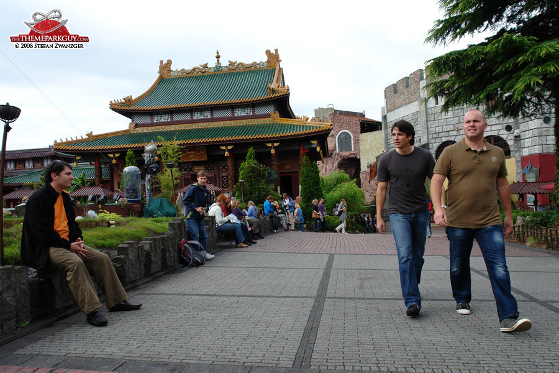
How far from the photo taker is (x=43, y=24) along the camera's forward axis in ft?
45.4

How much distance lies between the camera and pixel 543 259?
7.44m

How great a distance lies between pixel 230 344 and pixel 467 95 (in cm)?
1022

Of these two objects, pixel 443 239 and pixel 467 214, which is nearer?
pixel 467 214

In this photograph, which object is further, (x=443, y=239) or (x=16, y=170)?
(x=16, y=170)

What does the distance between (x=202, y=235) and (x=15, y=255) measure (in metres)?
3.36

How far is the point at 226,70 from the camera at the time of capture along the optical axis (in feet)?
98.9

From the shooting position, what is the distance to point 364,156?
4400 centimetres

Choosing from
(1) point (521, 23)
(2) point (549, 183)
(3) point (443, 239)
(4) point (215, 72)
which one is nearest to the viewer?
(1) point (521, 23)

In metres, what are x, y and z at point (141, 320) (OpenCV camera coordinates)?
(-1.44, 1.40, 3.83)

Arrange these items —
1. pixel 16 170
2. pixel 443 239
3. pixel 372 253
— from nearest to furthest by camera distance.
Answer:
1. pixel 372 253
2. pixel 443 239
3. pixel 16 170

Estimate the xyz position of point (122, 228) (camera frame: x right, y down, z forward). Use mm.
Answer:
(-3700, 985, 8625)

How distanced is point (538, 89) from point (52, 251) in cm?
1265

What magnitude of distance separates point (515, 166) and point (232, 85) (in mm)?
21377

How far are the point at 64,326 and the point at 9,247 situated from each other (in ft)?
11.6

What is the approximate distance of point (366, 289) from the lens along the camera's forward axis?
498cm

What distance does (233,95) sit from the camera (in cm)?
2672

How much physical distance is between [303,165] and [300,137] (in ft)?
8.47

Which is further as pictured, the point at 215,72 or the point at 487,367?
the point at 215,72

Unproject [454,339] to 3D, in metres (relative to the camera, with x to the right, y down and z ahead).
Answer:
(1.47, 1.28, 3.08)

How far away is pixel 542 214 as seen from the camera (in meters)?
10.9

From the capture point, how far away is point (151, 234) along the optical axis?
914 cm

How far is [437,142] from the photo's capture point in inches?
1196
